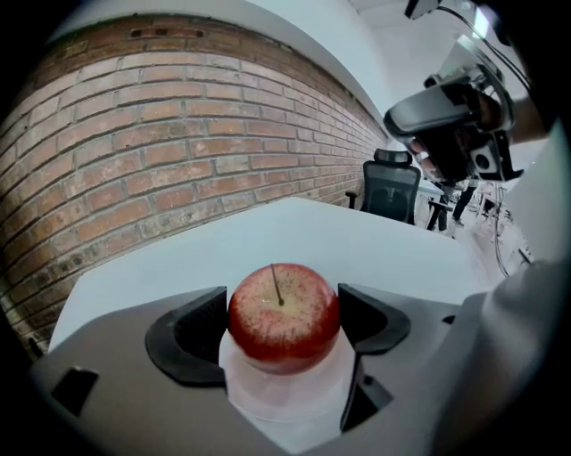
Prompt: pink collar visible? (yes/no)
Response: no

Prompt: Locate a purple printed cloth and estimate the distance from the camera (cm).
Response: I don't see any purple printed cloth in this image.

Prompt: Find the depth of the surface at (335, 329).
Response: The depth of the surface at (335, 329) is 7 cm.

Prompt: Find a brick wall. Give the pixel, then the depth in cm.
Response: (178, 151), 26 cm

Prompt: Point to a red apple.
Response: (283, 316)

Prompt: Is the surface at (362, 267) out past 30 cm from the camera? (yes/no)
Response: no

